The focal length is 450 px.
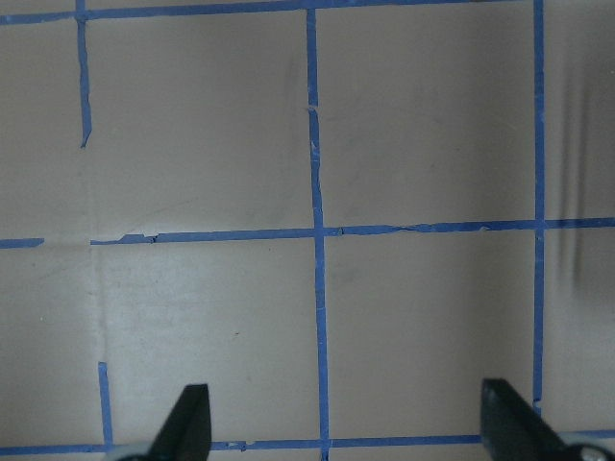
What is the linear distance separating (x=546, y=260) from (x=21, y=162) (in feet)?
1.89

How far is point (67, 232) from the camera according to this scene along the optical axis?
1.596ft

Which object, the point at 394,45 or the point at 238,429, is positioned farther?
the point at 238,429

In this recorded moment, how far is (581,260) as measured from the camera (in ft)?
1.57

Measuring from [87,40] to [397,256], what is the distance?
1.317ft

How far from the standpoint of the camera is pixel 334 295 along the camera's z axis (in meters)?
0.49

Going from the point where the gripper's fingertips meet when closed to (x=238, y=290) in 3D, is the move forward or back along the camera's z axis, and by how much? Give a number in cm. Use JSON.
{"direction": "forward", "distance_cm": 32.8}

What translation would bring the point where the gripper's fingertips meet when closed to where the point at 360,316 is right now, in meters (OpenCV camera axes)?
(0.045, 0.034, 0.328)

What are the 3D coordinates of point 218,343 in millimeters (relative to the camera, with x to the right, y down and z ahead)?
(-100, 123, 493)

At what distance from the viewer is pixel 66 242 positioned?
487 millimetres

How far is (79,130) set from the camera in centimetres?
47.8

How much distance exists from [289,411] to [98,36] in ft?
1.49

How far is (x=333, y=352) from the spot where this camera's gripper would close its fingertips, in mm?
340

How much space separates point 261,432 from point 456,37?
47.6 cm

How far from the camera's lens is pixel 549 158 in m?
0.47

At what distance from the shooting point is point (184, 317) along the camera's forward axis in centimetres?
49.2

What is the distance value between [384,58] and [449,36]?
0.231 feet

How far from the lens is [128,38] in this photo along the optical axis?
47.0 centimetres

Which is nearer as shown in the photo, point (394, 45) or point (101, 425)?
point (394, 45)

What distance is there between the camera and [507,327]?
48.7cm

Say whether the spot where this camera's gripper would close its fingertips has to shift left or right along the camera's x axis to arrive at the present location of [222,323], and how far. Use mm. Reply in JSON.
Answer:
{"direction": "left", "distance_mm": 107}

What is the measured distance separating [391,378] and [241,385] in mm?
166

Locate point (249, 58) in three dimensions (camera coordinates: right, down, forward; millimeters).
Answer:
(-63, -183, 470)

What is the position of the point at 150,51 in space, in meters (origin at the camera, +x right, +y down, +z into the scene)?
(-0.167, -0.191, 0.471)
